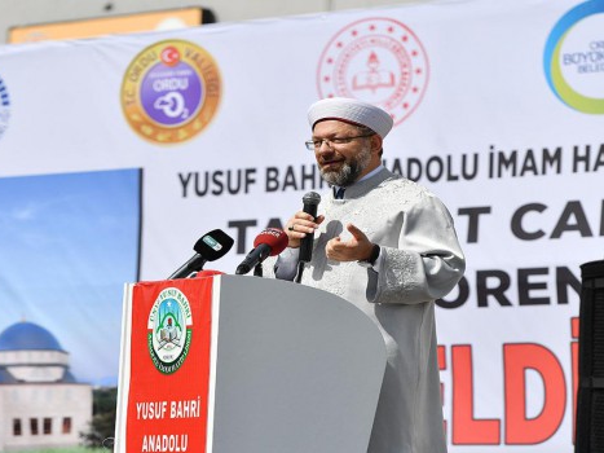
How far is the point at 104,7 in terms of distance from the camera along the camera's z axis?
539 inches

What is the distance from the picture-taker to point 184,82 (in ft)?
38.9

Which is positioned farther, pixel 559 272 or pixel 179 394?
pixel 559 272

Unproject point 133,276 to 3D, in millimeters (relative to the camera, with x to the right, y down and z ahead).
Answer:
(-735, 218, 11801)

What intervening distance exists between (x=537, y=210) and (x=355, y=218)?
3.14 m

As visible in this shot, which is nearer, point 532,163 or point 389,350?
point 389,350

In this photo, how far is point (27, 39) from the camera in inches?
547

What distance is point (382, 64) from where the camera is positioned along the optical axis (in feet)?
36.2

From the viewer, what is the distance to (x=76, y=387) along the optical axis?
39.2 feet

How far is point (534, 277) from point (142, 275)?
7.12 feet

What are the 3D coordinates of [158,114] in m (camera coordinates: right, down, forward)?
(-0.63, -0.49, 11.88)

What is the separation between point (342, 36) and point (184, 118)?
95cm

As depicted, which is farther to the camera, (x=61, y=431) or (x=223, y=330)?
(x=61, y=431)

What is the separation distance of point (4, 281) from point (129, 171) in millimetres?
859

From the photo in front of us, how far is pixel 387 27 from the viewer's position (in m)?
11.1

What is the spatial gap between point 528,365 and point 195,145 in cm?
218

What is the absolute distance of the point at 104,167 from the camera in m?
12.0

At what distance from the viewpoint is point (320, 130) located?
288 inches

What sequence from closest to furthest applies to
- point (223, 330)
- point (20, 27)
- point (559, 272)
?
1. point (223, 330)
2. point (559, 272)
3. point (20, 27)

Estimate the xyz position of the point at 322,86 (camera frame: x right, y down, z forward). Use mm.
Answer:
(86, -583, 11216)

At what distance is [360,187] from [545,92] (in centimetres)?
310

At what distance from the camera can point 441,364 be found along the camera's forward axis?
10.5 meters

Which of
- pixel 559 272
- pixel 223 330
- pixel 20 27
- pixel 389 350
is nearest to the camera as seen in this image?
pixel 223 330
